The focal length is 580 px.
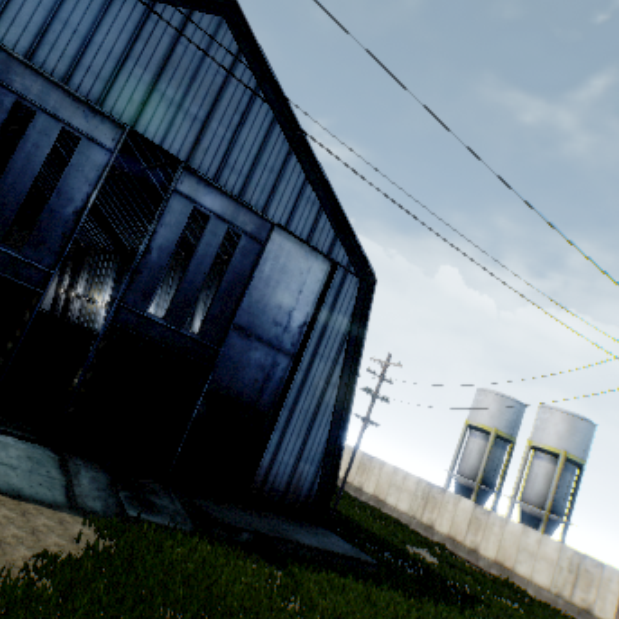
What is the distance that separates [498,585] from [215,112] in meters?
31.1

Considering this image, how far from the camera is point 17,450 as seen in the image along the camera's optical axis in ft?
54.2

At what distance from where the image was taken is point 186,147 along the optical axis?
793 inches

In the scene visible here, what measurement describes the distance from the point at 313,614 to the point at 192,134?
1545cm

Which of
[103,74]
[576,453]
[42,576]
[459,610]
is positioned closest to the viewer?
[42,576]

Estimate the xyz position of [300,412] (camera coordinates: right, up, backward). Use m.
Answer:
(-0.50, -4.22, -25.07)

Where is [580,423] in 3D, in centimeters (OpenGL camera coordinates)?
(2022, -827, -4716)

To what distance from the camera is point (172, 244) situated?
20120 millimetres

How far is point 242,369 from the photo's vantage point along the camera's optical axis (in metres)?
22.9

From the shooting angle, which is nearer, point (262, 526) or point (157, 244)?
point (157, 244)

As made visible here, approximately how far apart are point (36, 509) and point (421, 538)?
3158 cm

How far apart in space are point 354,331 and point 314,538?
28.5 feet

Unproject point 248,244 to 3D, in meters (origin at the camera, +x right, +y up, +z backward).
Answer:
(-2.45, 2.61, -22.15)

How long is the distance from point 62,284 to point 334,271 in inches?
1854

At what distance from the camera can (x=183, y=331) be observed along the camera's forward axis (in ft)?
68.4

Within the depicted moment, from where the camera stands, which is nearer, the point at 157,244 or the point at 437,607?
the point at 157,244

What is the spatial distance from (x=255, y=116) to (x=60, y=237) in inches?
351

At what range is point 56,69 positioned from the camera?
16974mm

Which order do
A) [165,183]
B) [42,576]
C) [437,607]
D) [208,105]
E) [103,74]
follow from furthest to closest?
[165,183] > [437,607] > [208,105] > [103,74] > [42,576]

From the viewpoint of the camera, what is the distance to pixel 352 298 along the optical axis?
2623 cm

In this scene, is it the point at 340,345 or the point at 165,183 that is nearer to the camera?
the point at 340,345

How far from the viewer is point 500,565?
133 ft

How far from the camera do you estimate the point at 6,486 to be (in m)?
14.9
